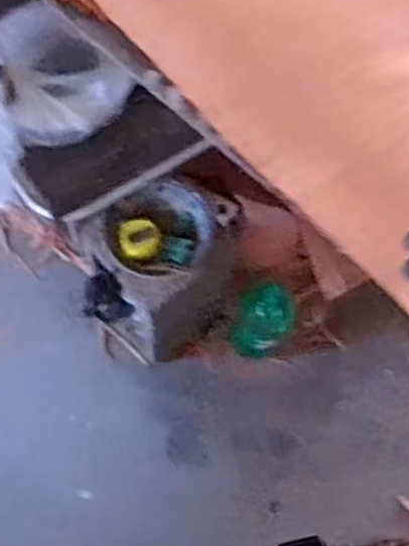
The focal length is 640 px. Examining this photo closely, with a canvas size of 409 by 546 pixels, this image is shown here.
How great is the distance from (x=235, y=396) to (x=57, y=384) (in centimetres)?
39.0

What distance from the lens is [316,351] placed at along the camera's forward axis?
137.7cm

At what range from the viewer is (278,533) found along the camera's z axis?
123.8 centimetres

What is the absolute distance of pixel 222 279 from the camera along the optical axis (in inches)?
41.75

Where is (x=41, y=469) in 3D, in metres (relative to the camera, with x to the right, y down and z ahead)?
(-0.347, 0.419, 1.341)

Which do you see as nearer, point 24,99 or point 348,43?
point 348,43

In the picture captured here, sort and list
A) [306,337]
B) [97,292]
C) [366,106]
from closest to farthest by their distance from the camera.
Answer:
1. [366,106]
2. [97,292]
3. [306,337]

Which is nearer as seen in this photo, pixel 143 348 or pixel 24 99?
pixel 24 99

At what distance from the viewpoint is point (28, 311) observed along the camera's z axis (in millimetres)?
1405

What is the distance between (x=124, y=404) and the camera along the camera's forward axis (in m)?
1.35

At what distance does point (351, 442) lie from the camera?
52.38 inches

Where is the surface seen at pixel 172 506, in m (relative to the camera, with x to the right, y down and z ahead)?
(-0.065, 0.472, 1.286)

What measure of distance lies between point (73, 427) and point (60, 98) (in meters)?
0.80

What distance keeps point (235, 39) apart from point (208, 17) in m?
0.04

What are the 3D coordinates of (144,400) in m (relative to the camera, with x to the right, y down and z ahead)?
(-0.127, 0.268, 1.339)

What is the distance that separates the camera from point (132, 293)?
1040mm

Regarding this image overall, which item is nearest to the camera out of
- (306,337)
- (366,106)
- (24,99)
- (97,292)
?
(366,106)

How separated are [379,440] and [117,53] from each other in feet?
3.24

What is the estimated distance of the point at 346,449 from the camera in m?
1.32

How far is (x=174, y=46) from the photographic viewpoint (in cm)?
66.3

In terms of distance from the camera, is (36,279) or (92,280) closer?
(92,280)

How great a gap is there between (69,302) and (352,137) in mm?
918

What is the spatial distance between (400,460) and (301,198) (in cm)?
91.1
